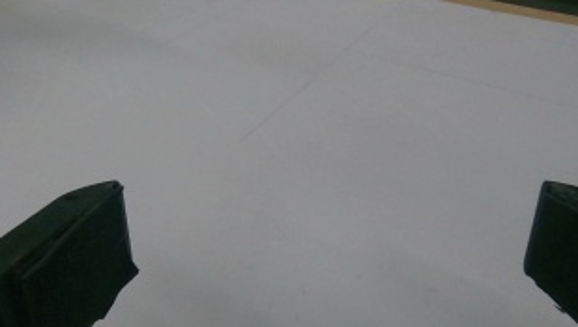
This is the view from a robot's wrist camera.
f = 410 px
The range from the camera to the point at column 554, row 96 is 0.257 m.
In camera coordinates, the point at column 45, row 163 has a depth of 0.197 m.
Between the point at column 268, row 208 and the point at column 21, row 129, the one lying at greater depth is the point at column 21, row 129.
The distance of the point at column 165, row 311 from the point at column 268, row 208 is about 0.060 m.
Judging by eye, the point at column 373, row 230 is 0.168 m from the camera.
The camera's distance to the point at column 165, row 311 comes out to 0.138 m.
